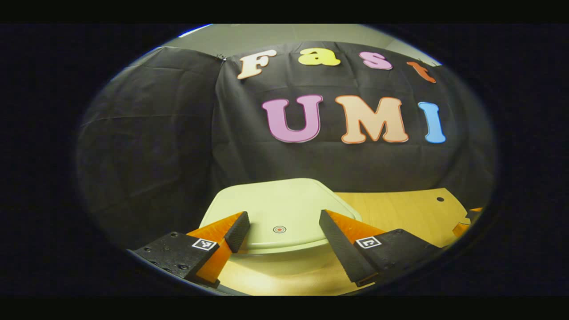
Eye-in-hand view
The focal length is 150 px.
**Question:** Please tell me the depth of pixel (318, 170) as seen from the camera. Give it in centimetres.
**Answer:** 73.9

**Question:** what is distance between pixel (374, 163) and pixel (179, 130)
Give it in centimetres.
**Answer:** 100.9

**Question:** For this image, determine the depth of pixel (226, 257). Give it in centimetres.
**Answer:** 7.5

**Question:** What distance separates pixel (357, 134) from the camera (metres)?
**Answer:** 0.590

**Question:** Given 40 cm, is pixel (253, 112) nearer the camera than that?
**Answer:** no

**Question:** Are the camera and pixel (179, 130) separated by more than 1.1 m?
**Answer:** no

